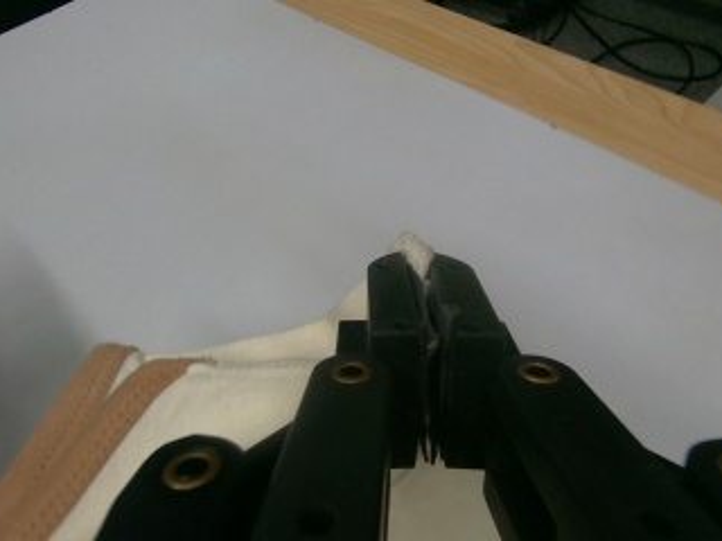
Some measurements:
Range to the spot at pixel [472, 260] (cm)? 22.2 cm from the camera.
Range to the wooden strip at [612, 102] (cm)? 31.2 cm from the camera.
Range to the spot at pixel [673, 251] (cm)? 21.5 cm from the camera.
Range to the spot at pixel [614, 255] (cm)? 21.7 cm from the camera.
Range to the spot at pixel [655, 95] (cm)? 31.1 cm from the camera.
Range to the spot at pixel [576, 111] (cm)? 31.0 cm from the camera.
